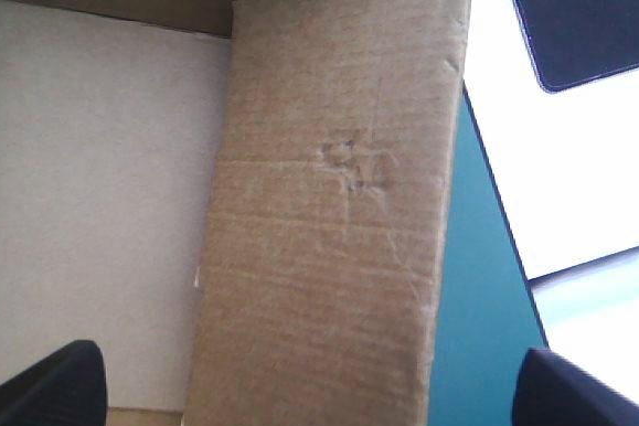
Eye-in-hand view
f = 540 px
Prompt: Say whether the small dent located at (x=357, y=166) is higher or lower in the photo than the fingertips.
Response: The small dent located at (x=357, y=166) is higher in the photo.

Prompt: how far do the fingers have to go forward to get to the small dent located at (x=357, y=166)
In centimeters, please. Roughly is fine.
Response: 8 cm or so.

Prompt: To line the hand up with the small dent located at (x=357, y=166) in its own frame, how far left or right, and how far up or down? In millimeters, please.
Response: It's 16 mm right and 30 mm up in the gripper's frame.

